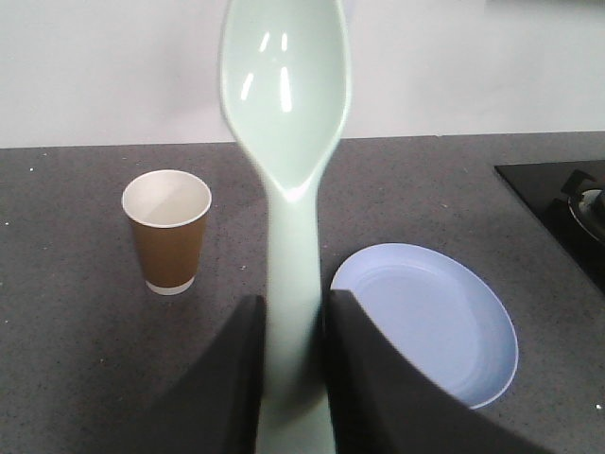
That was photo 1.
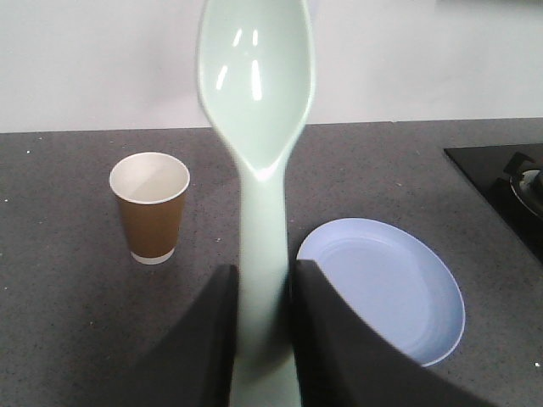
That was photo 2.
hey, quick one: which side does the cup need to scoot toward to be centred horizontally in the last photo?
right
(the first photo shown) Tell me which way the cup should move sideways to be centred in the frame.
right
